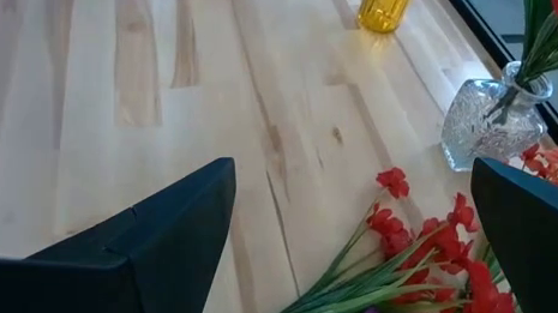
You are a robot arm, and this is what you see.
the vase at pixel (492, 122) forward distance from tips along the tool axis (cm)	24
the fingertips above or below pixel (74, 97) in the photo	below
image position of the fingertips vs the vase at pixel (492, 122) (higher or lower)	lower
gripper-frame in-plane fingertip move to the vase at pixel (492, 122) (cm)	right: 14, down: 8
